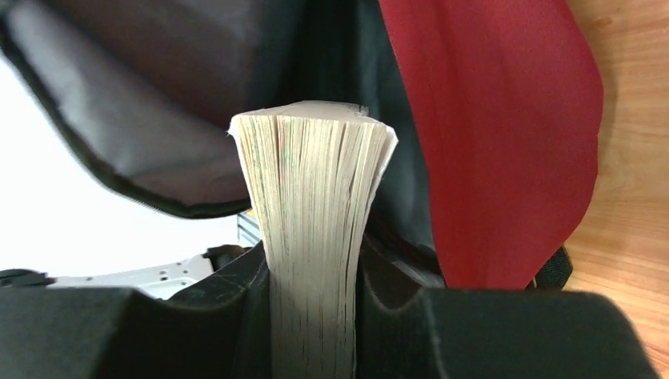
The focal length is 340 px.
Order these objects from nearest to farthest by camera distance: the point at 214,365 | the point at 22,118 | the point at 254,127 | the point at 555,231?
the point at 214,365, the point at 254,127, the point at 555,231, the point at 22,118

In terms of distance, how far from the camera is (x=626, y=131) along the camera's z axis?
204mm

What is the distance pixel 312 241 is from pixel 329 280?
0.038 ft

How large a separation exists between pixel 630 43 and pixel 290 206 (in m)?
0.231

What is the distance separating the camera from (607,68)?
0.208 m

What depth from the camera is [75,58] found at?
0.207 m

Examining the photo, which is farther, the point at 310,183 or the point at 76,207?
the point at 76,207

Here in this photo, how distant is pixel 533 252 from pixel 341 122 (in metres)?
0.209

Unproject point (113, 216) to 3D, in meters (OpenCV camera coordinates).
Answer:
(-0.467, 0.058, 0.717)

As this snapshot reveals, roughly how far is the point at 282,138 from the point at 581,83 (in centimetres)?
20.4

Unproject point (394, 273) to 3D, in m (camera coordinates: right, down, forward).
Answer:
(0.016, 0.022, 0.090)

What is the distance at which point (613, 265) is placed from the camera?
0.216m

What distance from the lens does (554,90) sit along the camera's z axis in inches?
8.09

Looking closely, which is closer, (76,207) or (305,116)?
(305,116)

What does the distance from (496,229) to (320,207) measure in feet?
0.629

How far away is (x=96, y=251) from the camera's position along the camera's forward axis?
711 mm

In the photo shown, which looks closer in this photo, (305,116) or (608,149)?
(305,116)

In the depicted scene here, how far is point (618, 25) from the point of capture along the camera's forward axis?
20.2 centimetres

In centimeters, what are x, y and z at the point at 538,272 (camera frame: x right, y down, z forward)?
(15.0, 6.1, 25.2)

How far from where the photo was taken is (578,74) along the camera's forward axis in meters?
0.201

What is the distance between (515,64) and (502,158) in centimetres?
6.0

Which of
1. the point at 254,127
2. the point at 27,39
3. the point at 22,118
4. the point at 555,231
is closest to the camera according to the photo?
the point at 254,127

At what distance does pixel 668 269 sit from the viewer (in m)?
0.195
